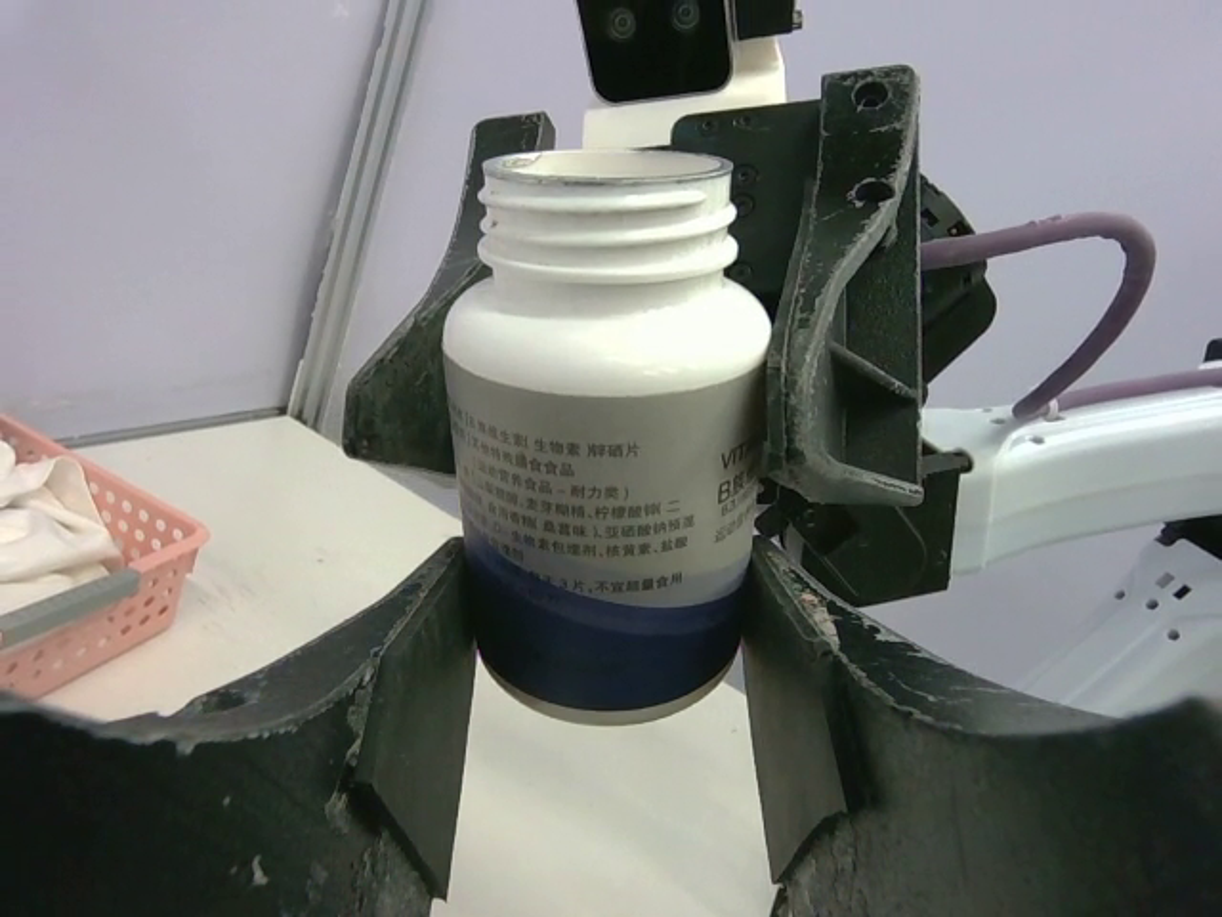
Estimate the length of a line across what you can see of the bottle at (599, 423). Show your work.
True size ≈ 9.0 cm
Opposite edges: (575, 720), (622, 145)
Size in the image = √((622 − 575)² + (720 − 145)²) = 577 px
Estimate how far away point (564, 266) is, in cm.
9.6
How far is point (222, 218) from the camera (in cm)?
74.1
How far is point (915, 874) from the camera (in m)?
0.065
